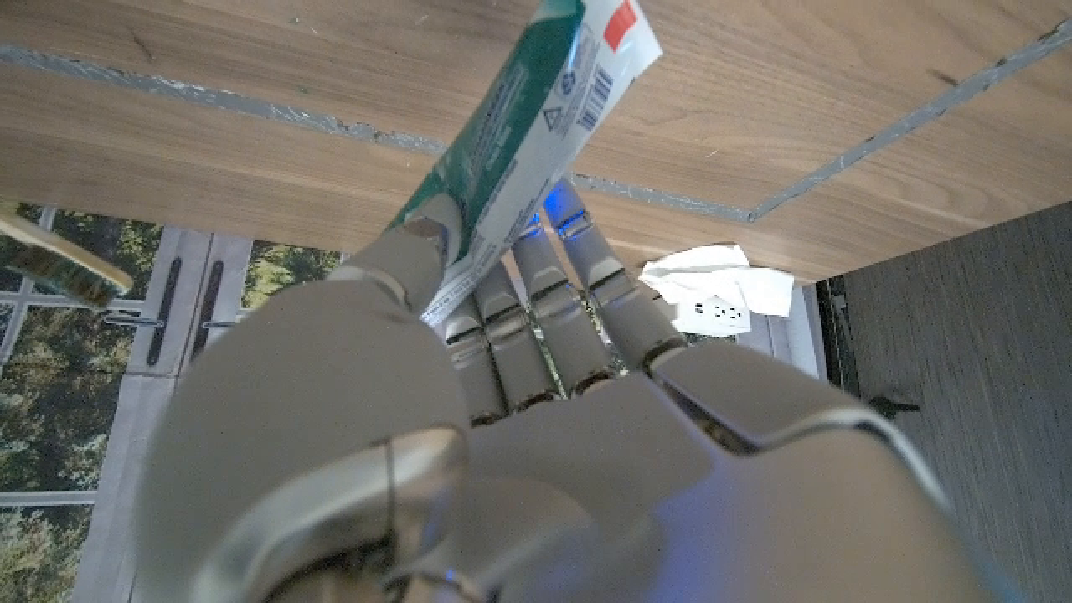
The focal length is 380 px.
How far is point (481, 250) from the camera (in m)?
0.121
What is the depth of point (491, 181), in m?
0.108
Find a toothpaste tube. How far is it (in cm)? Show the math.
Position in the image: (523, 124)
Opposite edges: (472, 115), (555, 180)
Apparent size = sqrt((555 - 472)**2 + (180 - 115)**2) = 105 px
Actual size ~ 2.9 cm
Depth = focal length * actual size / apparent size = 380 * 2.9 / 105 = 10.5 cm
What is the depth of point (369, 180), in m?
0.355
